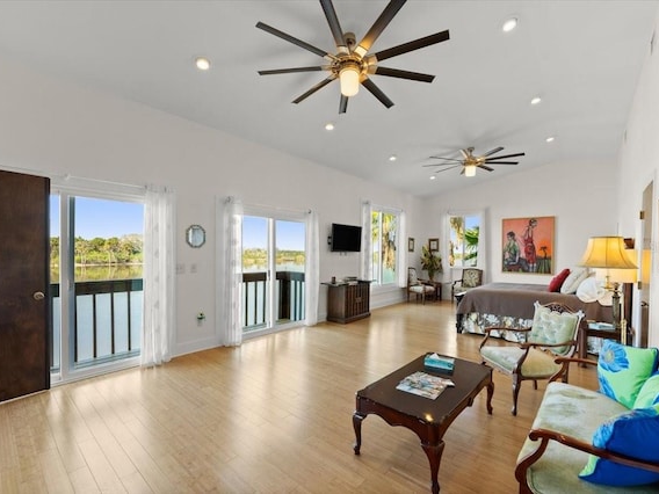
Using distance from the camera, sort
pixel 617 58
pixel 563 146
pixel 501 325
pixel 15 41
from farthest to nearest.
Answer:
pixel 563 146
pixel 501 325
pixel 617 58
pixel 15 41

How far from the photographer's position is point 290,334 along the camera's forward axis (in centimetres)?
529

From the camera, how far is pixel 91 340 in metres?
3.77

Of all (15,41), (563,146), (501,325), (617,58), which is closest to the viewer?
(15,41)

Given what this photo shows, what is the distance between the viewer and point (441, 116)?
4.52 metres

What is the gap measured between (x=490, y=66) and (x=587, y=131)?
3.41 m

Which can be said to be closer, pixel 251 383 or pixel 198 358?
pixel 251 383

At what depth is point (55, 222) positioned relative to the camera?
3349 millimetres

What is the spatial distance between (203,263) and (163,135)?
1.70 m

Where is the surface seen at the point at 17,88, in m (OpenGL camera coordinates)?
(-2.88, 1.47, -3.06)

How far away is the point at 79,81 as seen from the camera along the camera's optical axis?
11.0 feet

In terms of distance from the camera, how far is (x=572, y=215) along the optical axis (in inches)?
283

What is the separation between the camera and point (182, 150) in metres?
4.19

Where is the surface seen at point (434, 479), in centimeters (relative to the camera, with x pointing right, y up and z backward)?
(60, -132, -182)

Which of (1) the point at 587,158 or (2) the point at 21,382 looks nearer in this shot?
(2) the point at 21,382

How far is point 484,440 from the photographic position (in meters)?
2.38

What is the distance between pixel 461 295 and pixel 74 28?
5.93 m

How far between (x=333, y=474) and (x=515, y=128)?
17.9ft

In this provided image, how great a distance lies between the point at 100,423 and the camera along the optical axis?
2.61m

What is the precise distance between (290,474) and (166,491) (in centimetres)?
72

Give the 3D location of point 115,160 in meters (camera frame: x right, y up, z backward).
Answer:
(-2.38, 0.96, -3.65)

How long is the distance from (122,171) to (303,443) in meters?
3.41

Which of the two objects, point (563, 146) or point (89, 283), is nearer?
point (89, 283)
